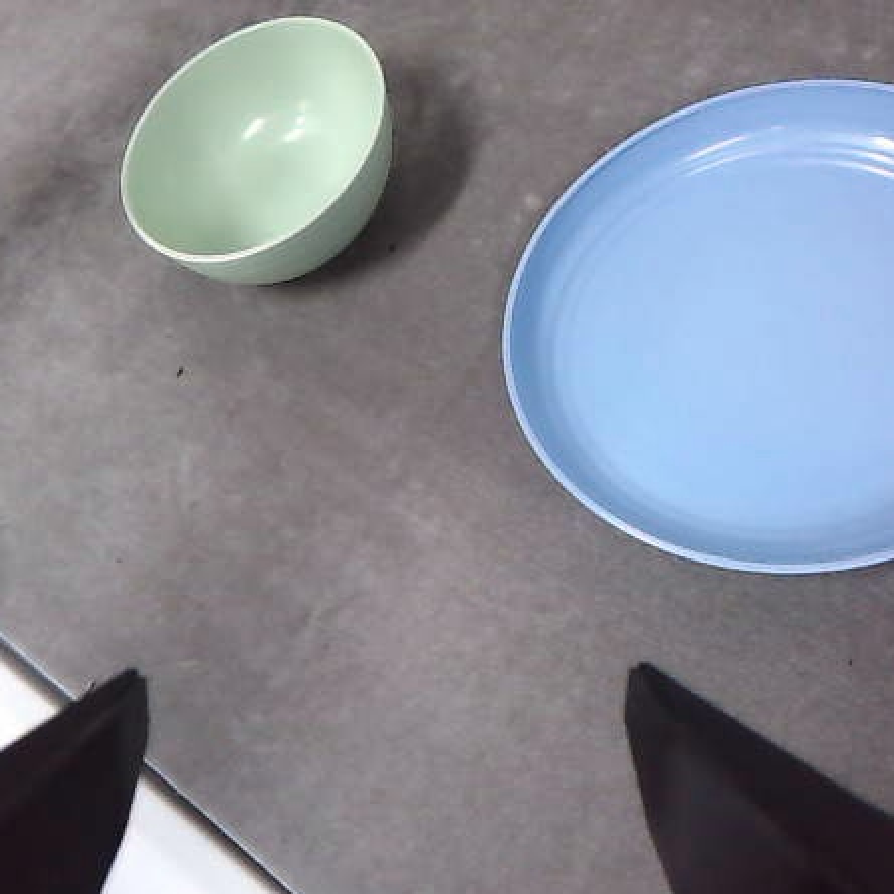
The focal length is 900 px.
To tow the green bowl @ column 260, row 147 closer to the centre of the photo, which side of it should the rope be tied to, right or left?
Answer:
Right
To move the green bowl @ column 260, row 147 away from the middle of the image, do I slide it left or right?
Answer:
Left
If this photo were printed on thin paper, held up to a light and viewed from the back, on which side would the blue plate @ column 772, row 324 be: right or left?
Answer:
Left
